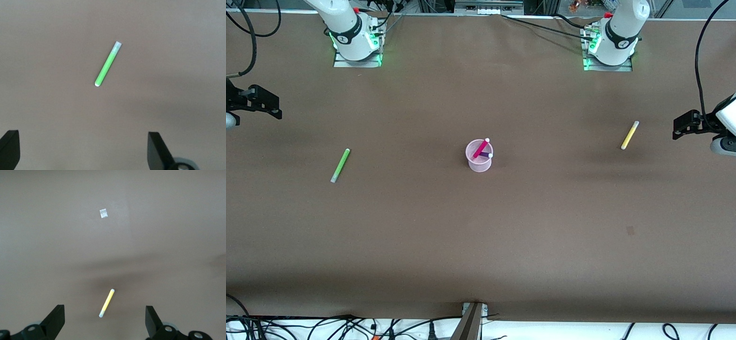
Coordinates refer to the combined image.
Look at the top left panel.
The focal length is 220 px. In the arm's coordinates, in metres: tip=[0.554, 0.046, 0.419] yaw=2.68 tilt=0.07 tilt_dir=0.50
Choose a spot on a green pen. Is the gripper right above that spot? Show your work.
Green pen: at (107, 65)
Spot straight below the gripper: (100, 52)
Error right in the image ≈ 0.018 m
Error up in the image ≈ -0.034 m
Image right, in the arm's axes = (cos(yaw), sin(yaw)) = (cos(2.68), sin(2.68)) = (-0.895, 0.445)
Image up, in the arm's axes = (-sin(yaw), cos(yaw)) = (-0.445, -0.895)
Move = error right × image right + error up × image up = 0.018 × (-0.895, 0.445) + (-0.034) × (-0.445, -0.895) = (-0.001, 0.038) m
Goal = tip + move = (0.554, 0.046) + (-0.001, 0.038) = (0.553, 0.084) m
Length of the move = √((-0.001)² + 0.038²) = 0.038 m
Lined up (within 0.02 m)? 0.038 ≥ 0.02, so no
